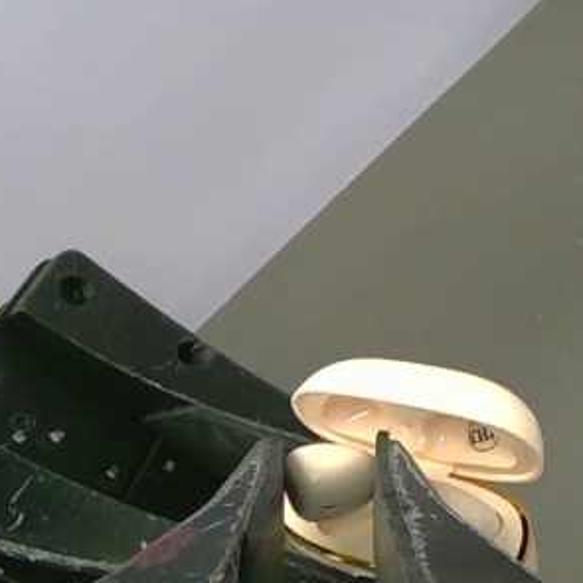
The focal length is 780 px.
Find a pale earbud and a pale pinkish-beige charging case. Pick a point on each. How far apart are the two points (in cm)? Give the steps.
Pale earbud: at (327, 475), depth ≈ 14.8 cm
Pale pinkish-beige charging case: at (473, 435), depth ≈ 14.9 cm
Offset in the image plane ≈ 2.9 cm
Depth offset = 14.9 − 14.8 = 0.1 cm
Straight-line distance = √(offset in the image plane² + depth offset²) = √(2.9² + 0.1²) = 2.9 cm
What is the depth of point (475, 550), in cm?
9.3
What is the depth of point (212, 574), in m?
0.08
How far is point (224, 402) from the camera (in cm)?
18.4
